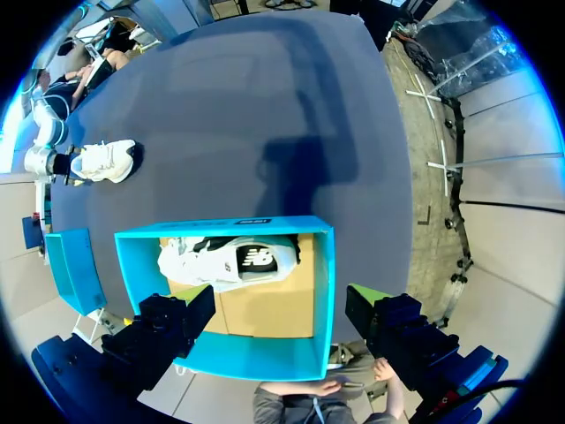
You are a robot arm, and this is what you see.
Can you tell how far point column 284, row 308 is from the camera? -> 376 mm.
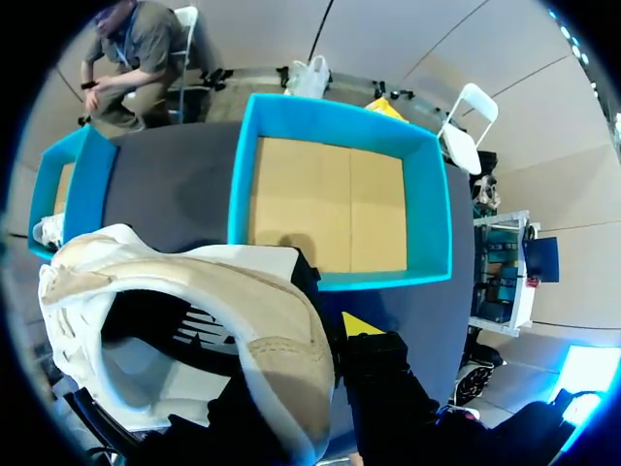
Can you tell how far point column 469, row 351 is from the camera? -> 1095 mm.
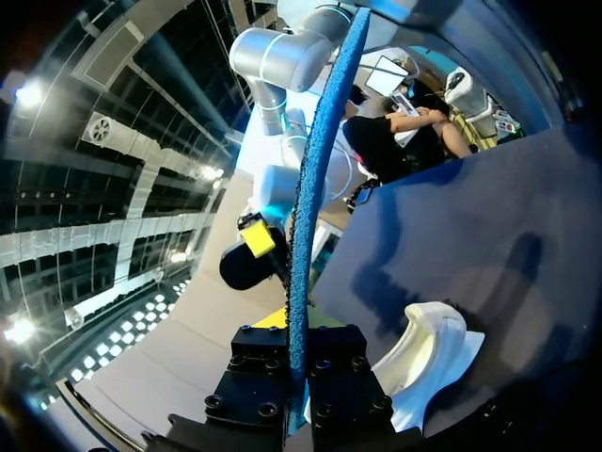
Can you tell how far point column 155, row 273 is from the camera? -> 5807 mm.
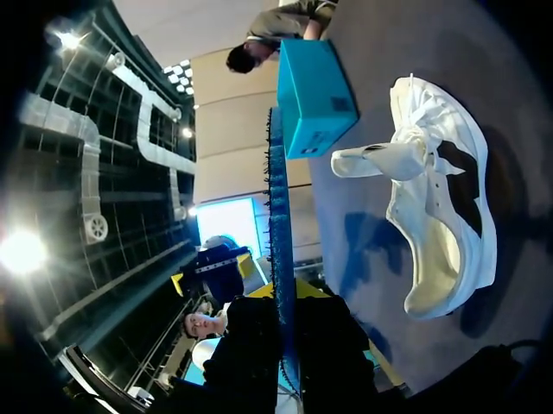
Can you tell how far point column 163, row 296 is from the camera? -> 4067 mm.
